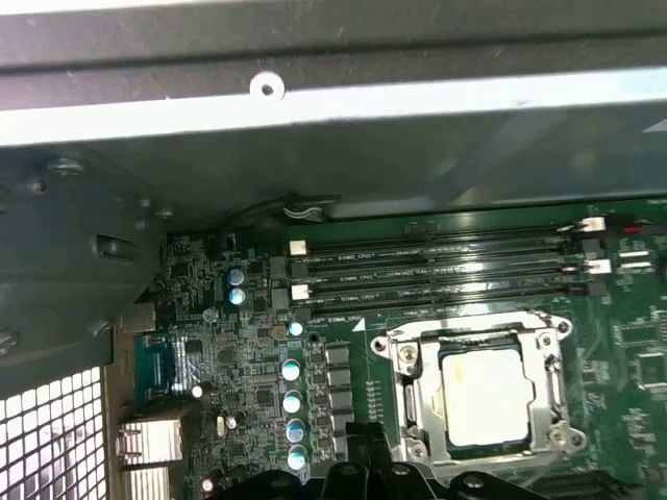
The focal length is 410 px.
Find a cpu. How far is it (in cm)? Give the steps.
Pixel: (482, 396)
Opposite edges: (484, 349), (492, 444)
Span in pixels = sqrt((492 - 484)**2 + (444 - 349)**2) = 95 px
Actual span ~ 4.5 cm
Distance = focal length * actual span / span in pixels = 410 * 4.5 / 95 = 19.4 cm
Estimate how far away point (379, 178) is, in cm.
15.1
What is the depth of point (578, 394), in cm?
20.5
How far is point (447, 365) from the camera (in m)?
0.196
